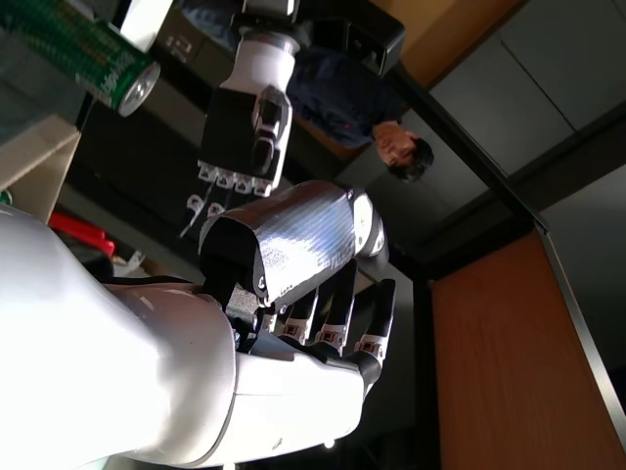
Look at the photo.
Point 438,46 and point 378,184: which of them is farther from the lens?
Answer:
Point 378,184
Point 524,117 and point 123,208: which of them is farther from the lens?
Answer:
Point 123,208
What's the distance to point 516,106 from the camera position?
Answer:
6.9 feet
